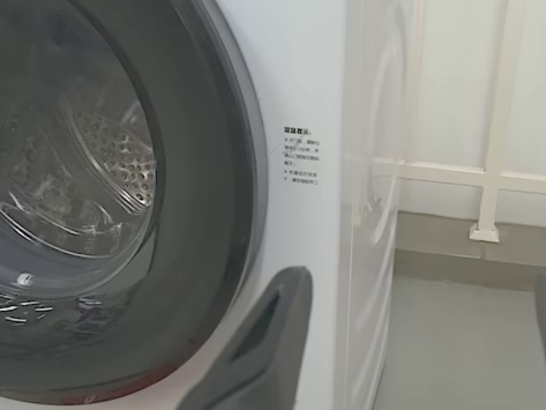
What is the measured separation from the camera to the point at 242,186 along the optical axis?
1.509 feet

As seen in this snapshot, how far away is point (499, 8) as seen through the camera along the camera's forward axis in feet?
4.242

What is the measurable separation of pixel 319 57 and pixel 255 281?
20.7 centimetres

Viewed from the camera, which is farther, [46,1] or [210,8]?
[46,1]

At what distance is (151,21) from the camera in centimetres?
44.3

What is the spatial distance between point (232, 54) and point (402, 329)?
0.816 meters

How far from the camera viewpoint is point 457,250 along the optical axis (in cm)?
130.5

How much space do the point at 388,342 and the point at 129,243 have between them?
0.666 m

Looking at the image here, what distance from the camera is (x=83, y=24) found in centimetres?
51.2

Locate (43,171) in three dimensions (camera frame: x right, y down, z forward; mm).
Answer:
(-215, -31, 607)

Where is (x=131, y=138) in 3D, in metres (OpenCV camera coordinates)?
(-0.120, -0.058, 0.538)

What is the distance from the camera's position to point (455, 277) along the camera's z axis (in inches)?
51.17

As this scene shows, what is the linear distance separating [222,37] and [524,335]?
915mm

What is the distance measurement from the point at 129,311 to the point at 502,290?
0.976m

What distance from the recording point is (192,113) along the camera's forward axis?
45.6 cm

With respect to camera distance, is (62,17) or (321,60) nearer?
(321,60)

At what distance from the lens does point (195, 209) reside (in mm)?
486

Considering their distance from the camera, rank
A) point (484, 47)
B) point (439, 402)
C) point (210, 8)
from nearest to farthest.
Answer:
1. point (210, 8)
2. point (439, 402)
3. point (484, 47)

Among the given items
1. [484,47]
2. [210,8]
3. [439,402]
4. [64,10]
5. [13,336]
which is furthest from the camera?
[484,47]

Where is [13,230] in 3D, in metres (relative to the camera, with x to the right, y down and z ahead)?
(-0.261, 0.027, 0.653)

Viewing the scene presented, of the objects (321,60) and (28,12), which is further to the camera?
(28,12)

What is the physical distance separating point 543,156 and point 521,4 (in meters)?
0.404

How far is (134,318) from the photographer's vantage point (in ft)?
1.779
